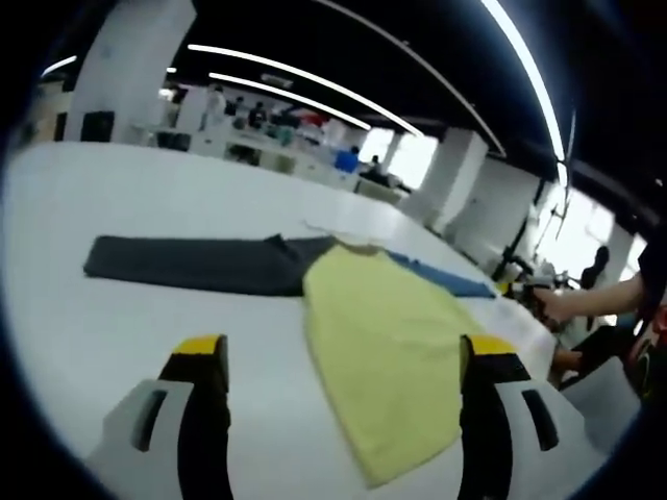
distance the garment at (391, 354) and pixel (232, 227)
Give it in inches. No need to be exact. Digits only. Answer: 13
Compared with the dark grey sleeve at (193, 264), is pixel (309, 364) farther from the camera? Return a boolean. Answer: False
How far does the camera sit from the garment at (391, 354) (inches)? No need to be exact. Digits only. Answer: 9
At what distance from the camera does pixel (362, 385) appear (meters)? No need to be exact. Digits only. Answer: 0.18
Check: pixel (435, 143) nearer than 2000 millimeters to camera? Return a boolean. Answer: False
